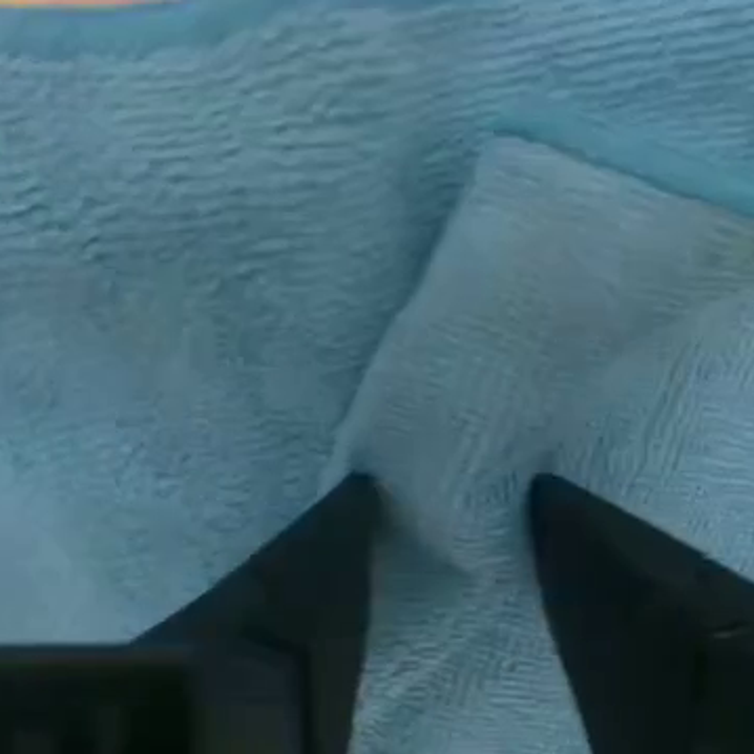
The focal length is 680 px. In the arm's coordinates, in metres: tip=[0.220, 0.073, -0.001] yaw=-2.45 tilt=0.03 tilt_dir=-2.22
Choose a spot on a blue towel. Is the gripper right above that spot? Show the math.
Blue towel: at (448, 400)
Going straight down, the gripper lands at: (451, 496)
Gap right in the picture ≈ -0.001 m
Gap up in the picture ≈ 0.016 m
Picture right, in the arm's axes = (cos(yaw), sin(yaw)) = (cos(-2.45), sin(-2.45)) = (-0.770, -0.638)
Picture up, in the arm's axes = (-sin(yaw), cos(yaw)) = (0.638, -0.770)
Move = gap right · picture right + gap up · picture up = -0.001 · (-0.770, -0.638) + 0.016 · (0.638, -0.770) = (0.011, -0.012) m
Goal = tip + move = (0.220, 0.073) + (0.011, -0.012) = (0.231, 0.061) m
Distance to move = √(0.011² + (-0.012)²) = 0.016 m
Lined up (within 0.02 m)? 0.016 < 0.02, so yes
